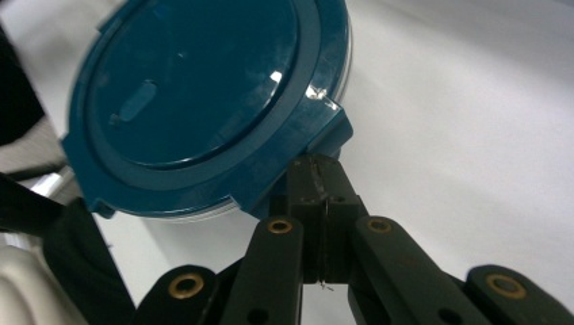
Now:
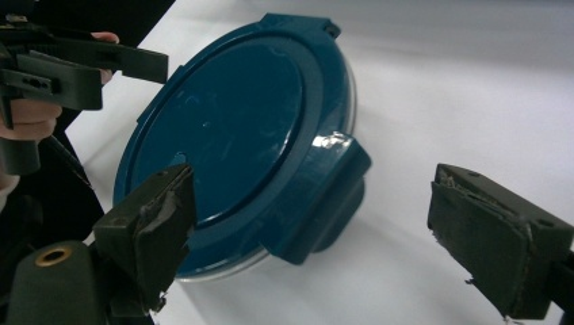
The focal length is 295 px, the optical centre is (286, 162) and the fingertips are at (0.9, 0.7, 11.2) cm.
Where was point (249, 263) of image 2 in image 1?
[217, 212]
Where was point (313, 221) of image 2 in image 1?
[287, 183]
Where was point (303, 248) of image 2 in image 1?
[271, 206]
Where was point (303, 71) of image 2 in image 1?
[303, 20]
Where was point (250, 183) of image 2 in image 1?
[227, 132]
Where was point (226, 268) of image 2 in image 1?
[193, 214]
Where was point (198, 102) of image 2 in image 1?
[174, 26]
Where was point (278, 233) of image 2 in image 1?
[250, 190]
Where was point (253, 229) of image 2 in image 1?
[226, 181]
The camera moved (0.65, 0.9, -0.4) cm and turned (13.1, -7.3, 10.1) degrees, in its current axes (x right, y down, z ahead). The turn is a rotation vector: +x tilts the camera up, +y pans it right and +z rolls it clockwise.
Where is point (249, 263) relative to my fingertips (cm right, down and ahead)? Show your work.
In image 1: (217, 212)
Lens distortion: small
Corrected for the turn = (217, 212) rotated by (-13.1, 7.3, -10.1) degrees = (269, 292)
Parallax in y = 292 - 263 = 29 px
Pixels from centre = 292 - 162 = 130 px
Depth = (focal length * move down - pixels from centre * move ahead) / parallax = (295 * 0.9 - 130 * (-0.4)) / 29 = (265.5 - (-52)) / 29 = 317.5 / 29 = 10.9 cm
Right of the camera = (x - centre x) * depth / focal length = (249 - 286) * 10.9 / 295 = -1.4 cm
Down from the camera = (y - centre y) * depth / focal length = (263 - 162) * 10.9 / 295 = 3.7 cm
Offset = (right, down, depth) - fingertips = (-1.4, 3.7, 10.9) - (0.9, 0.7, 11.2) = (-2.3, 3.0, -0.3) cm
Between the fingers? no
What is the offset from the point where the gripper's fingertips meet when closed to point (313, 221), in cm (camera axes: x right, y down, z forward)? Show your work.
In image 1: (287, 183)
Lens distortion: small
Corrected for the turn = (287, 183) rotated by (-13.1, 7.3, -10.1) degrees = (336, 249)
Parallax in y = 249 - 221 = 28 px
Pixels from centre = 249 - 162 = 87 px
Depth = (focal length * move down - pixels from centre * move ahead) / parallax = (295 * 0.9 - 87 * (-0.4)) / 28 = (265.5 - (-34.8)) / 28 = 300.3 / 28 = 10.7 cm
Right of the camera = (x - centre x) * depth / focal length = (313 - 286) * 10.7 / 295 = 1.0 cm
Down from the camera = (y - centre y) * depth / focal length = (221 - 162) * 10.7 / 295 = 2.1 cm
Offset = (right, down, depth) - fingertips = (1.0, 2.1, 10.7) - (0.9, 0.7, 11.2) = (0.1, 1.4, -0.5) cm
Between the fingers? maybe
